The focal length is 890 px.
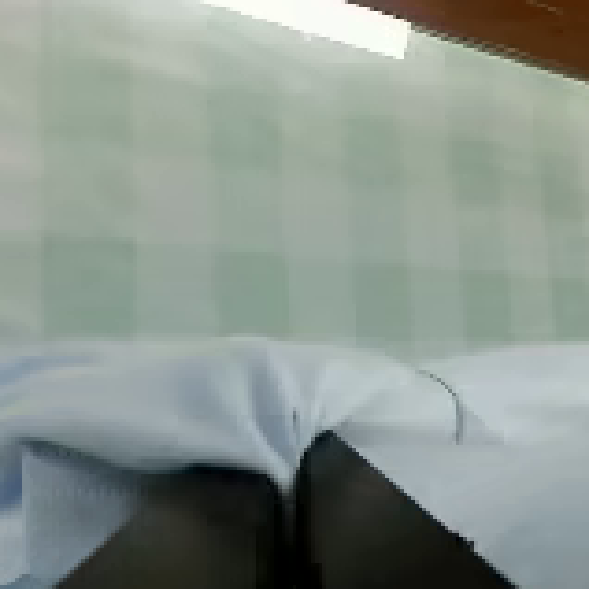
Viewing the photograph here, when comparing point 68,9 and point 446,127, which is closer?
point 68,9

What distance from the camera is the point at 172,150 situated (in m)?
0.381

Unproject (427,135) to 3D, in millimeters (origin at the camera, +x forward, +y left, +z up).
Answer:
(476, -71, 85)

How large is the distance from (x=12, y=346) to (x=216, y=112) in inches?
5.52

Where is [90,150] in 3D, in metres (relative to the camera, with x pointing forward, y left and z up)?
(0.358, 0.082, 0.058)

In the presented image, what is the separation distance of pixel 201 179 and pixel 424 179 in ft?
0.447

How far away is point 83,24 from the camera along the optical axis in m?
0.366

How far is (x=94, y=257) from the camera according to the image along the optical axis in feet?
1.151

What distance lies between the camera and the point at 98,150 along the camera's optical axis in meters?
0.360

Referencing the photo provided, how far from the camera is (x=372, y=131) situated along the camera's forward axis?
0.453 m

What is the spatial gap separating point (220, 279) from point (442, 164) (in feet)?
0.524

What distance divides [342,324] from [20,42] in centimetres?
18.6

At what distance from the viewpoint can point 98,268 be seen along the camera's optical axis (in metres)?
0.351

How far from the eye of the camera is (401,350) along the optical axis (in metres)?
0.441

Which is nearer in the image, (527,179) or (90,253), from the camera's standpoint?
(90,253)

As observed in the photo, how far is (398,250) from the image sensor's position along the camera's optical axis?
0.450m

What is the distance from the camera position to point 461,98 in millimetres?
497

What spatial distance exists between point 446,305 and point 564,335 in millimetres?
95

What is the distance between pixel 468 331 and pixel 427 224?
0.061 m

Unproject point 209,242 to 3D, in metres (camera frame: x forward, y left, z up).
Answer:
(0.384, 0.037, 0.022)

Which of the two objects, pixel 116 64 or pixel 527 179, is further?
pixel 527 179
